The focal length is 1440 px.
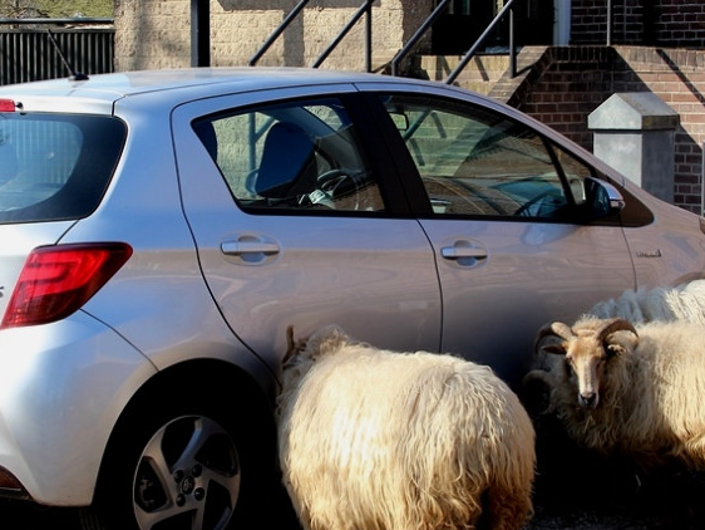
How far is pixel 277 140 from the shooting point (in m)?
5.66

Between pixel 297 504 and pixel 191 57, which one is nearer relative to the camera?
pixel 297 504

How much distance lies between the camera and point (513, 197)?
6415mm

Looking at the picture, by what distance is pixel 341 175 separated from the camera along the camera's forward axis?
18.9 ft

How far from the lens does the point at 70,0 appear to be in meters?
36.9

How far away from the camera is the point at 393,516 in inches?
182

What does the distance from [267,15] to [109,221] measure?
34.2 ft

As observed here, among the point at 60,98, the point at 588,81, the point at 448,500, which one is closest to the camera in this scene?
the point at 448,500

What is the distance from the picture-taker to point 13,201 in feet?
16.6

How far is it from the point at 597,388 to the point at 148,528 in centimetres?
178

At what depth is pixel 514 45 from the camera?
41.5ft

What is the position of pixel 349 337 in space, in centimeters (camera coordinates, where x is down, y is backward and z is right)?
(27, -547, -1)

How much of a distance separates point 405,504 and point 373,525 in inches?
8.3

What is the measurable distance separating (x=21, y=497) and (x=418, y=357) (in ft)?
4.57

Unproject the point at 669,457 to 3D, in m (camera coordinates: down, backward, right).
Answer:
(0.74, -5.59, 1.22)

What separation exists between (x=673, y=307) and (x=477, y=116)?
1.19 meters

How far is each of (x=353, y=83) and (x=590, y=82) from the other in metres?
7.75

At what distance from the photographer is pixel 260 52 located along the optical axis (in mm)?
13619

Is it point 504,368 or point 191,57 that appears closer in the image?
point 504,368

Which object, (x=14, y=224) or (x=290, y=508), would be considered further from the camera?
(x=290, y=508)

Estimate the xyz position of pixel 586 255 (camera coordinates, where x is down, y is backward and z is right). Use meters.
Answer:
(-0.04, -6.49, 1.05)

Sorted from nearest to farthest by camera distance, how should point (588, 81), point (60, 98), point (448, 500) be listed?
point (448, 500) → point (60, 98) → point (588, 81)

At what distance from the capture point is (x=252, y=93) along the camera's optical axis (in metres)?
5.59
